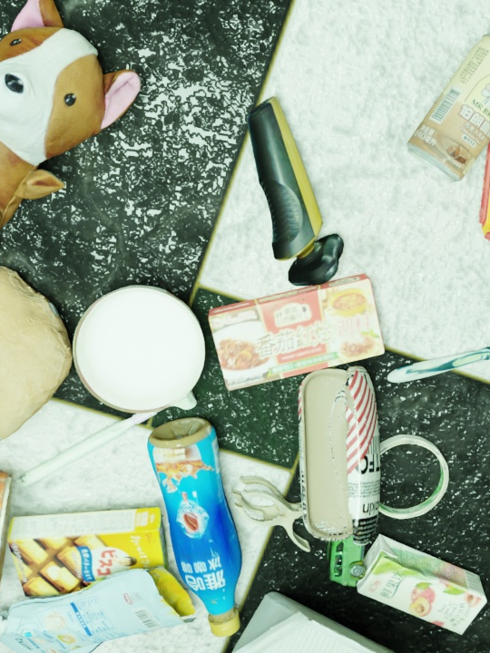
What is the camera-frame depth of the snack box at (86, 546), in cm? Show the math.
Edge pixels: (13, 557), (163, 547)
Physical size across the view ~ 14.4 cm
Apparent size = sqrt((163 - 13)**2 + (557 - 547)**2) = 150 px
Focal length ~ 830 px
Depth = focal length * physical size / apparent size = 830 * 14.4 / 150 = 79.7 cm
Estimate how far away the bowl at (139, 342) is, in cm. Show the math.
Edge pixels: (72, 352), (205, 352)
Physical size across the view ~ 11.9 cm
Apparent size = 205 - 72 = 133 px
Depth = focal length * physical size / apparent size = 830 * 11.9 / 133 = 74.3 cm
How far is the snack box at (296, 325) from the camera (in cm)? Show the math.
Edge pixels: (216, 351), (378, 313)
Physical size across the view ~ 15.5 cm
Apparent size = sqrt((378 - 216)**2 + (351 - 313)**2) = 166 px
Depth = focal length * physical size / apparent size = 830 * 15.5 / 166 = 77.5 cm
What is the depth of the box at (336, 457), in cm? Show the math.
Edge pixels: (337, 368), (337, 541)
Physical size across the view ~ 16.2 cm
Apparent size = 541 - 368 = 173 px
Depth = focal length * physical size / apparent size = 830 * 16.2 / 173 = 77.7 cm
